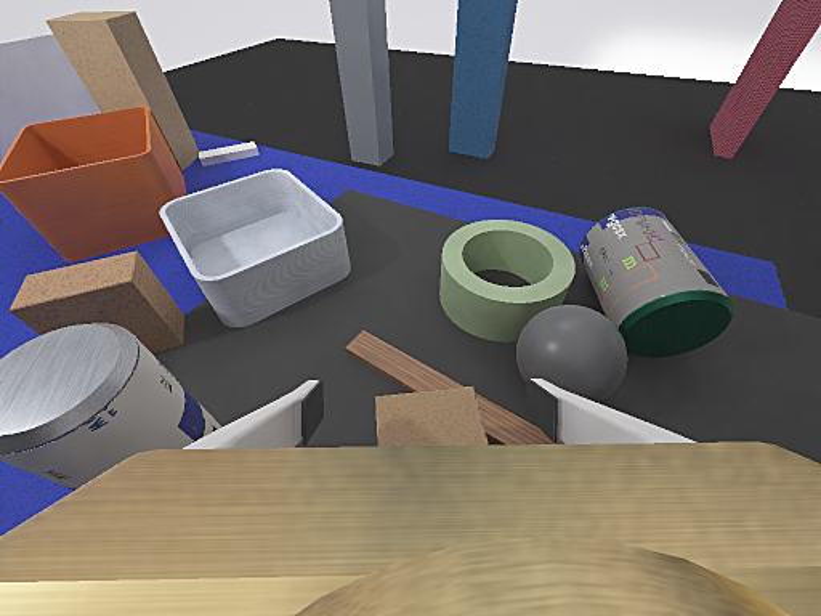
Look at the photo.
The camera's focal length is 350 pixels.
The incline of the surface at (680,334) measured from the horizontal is 90 degrees.
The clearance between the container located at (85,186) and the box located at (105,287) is 6 inches.
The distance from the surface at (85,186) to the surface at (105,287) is 7 inches.
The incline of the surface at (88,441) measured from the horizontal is 90 degrees.
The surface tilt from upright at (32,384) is 90 degrees.
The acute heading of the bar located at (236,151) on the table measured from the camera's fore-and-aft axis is 65 degrees.
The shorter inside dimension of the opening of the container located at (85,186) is 5 inches.
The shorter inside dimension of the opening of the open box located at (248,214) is 5 inches.
